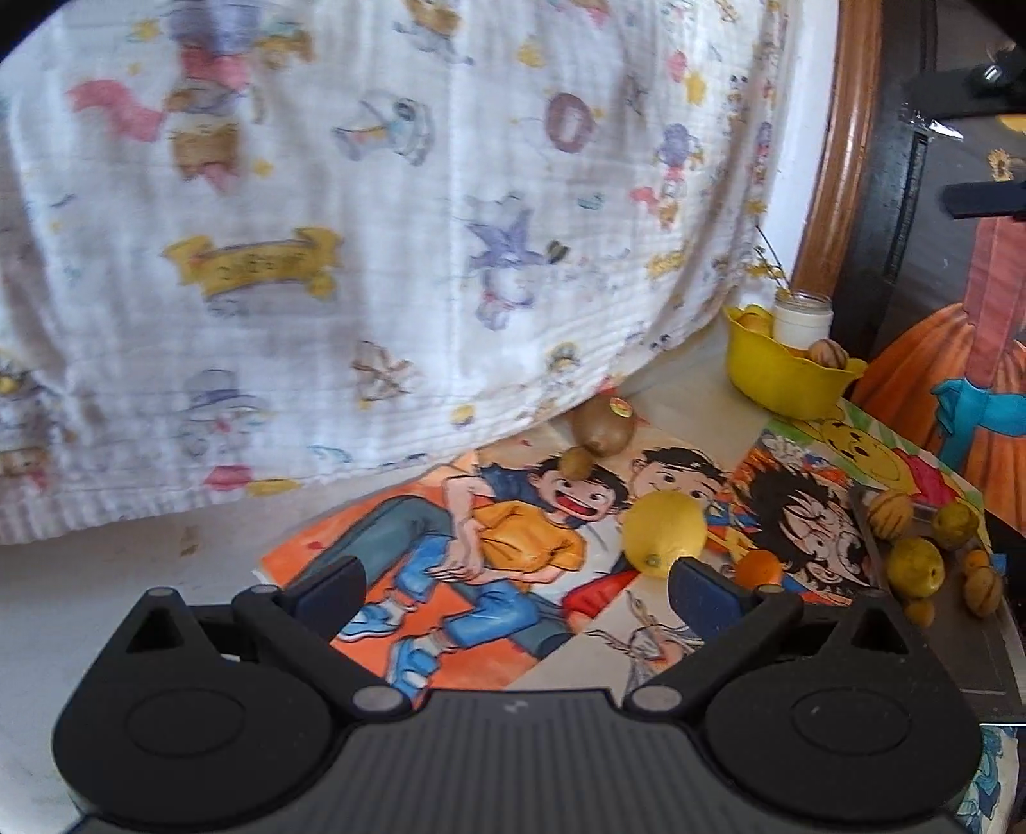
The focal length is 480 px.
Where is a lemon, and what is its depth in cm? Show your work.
Location: (664, 525)
Endpoints: (664, 491), (664, 578)
Span in pixels = 578 - 491 = 87 px
True span: about 5.4 cm
Depth = focal length * true span / span in pixels = 480 * 5.4 / 87 = 29.8 cm
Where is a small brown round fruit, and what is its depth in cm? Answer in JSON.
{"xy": [824, 351], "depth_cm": 46.2}
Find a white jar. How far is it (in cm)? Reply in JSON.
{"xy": [803, 317], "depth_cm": 48.4}
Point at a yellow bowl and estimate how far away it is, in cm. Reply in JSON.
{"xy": [785, 383], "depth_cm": 50.8}
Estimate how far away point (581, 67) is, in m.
0.194
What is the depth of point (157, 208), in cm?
11.3
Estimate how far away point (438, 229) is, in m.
0.198
